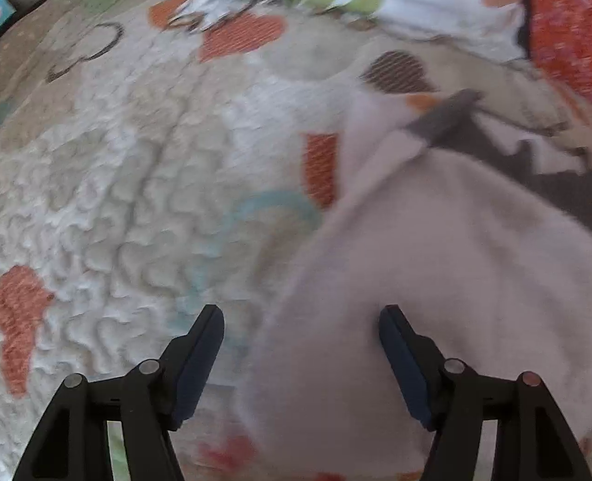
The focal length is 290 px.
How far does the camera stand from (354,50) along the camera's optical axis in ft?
0.70

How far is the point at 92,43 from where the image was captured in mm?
214

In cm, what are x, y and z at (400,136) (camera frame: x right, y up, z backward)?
(6.8, 6.8, -16.7)

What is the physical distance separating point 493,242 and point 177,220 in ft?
0.62

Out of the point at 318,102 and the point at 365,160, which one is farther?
the point at 318,102

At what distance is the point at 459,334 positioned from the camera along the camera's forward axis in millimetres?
126

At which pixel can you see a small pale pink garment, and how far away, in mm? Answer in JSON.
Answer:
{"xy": [467, 258], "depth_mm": 140}

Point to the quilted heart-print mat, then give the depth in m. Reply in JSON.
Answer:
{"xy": [112, 211], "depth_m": 0.151}

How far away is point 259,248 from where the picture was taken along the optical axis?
0.15 metres

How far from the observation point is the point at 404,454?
0.10 m

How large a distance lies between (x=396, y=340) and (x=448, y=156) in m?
0.13

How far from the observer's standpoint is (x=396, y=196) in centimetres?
15.2

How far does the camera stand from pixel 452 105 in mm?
187

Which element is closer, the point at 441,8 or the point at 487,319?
the point at 487,319

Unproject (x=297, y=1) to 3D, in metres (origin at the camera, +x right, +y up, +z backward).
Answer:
(0.000, 0.253, -0.223)

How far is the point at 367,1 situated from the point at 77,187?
1.019 feet

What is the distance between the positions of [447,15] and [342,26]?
0.12m

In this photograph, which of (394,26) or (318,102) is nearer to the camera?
(318,102)

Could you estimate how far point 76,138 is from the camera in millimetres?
169
